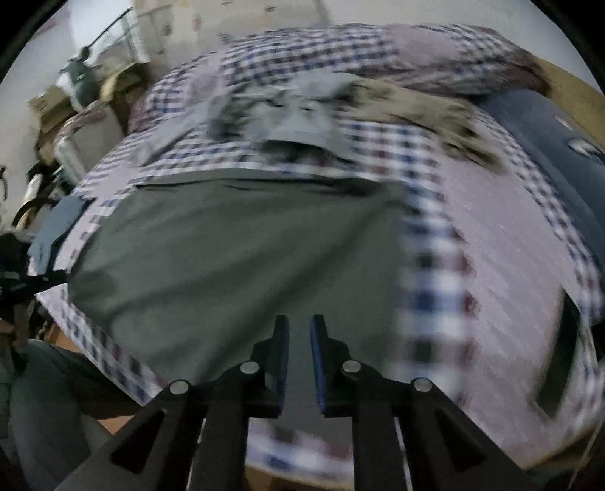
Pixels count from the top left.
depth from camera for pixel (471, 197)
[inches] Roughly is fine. About 11 inches
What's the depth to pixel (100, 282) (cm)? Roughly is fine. About 22 centimeters
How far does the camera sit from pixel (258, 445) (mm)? About 156 millimeters
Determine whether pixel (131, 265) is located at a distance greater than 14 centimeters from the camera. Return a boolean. True
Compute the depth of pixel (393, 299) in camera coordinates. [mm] About 179 millimeters
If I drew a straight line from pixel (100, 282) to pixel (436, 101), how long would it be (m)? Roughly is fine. About 0.67 meters
